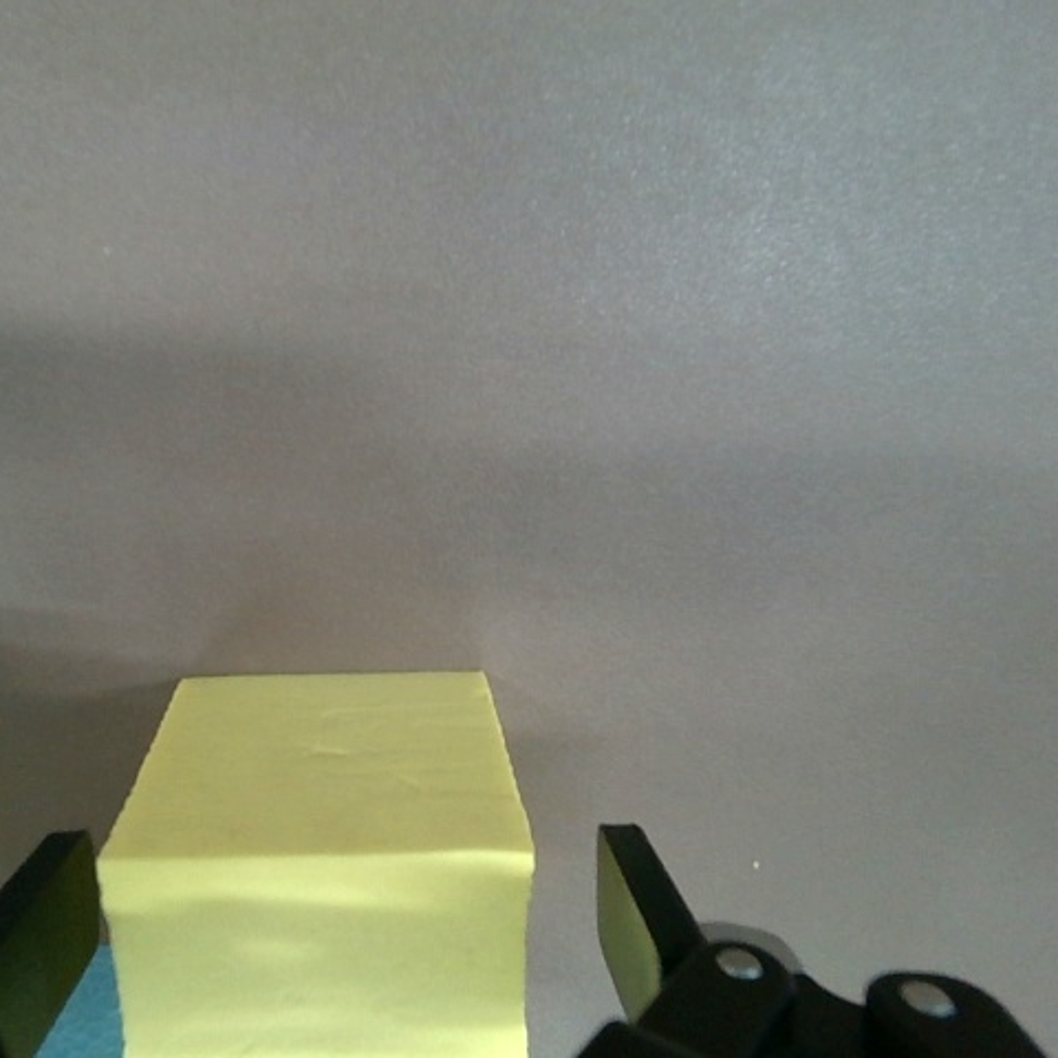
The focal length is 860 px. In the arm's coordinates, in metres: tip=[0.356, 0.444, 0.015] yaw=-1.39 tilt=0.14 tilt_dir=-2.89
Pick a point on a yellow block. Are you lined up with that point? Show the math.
Yellow block: at (320, 862)
Spot straight below the gripper: (348, 842)
Gap right in the picture ≈ -0.002 m
Gap up in the picture ≈ 0.025 m (as if seen from straight overhead; perspective puts the point's pixel below the landing spot)
Picture right, in the arm's axes = (cos(yaw), sin(yaw)) = (cos(-1.39), sin(-1.39)) = (0.180, -0.984)
Picture up, in the arm's axes = (-sin(yaw), cos(yaw)) = (0.984, 0.180)
Move = gap right × picture right + gap up × picture up = -0.002 × (0.180, -0.984) + 0.025 × (0.984, 0.180) = (0.024, 0.006) m
Target = tip + move = (0.356, 0.444) + (0.024, 0.006) = (0.380, 0.450) m
Distance to move = √(0.024² + 0.006²) = 0.025 m
Lined up (within 0.02 m)? 0.025 ≥ 0.02, so no
